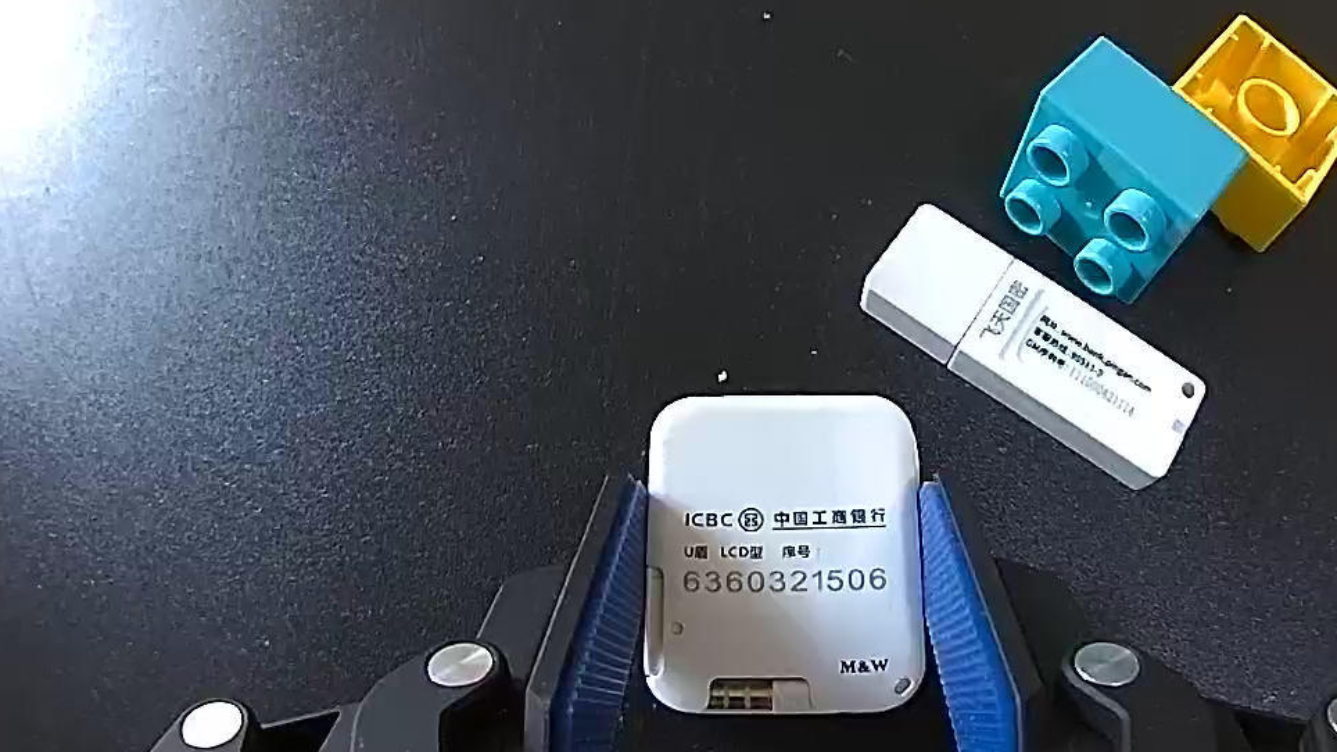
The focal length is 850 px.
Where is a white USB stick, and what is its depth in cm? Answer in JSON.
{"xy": [1032, 344], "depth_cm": 12.9}
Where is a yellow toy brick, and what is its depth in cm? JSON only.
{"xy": [1271, 129], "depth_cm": 13.3}
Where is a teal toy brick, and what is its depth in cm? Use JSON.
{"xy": [1115, 171], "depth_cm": 12.2}
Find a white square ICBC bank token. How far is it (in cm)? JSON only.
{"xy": [782, 550], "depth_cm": 11.6}
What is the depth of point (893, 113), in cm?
16.0
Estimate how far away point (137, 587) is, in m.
0.12
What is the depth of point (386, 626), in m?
0.12
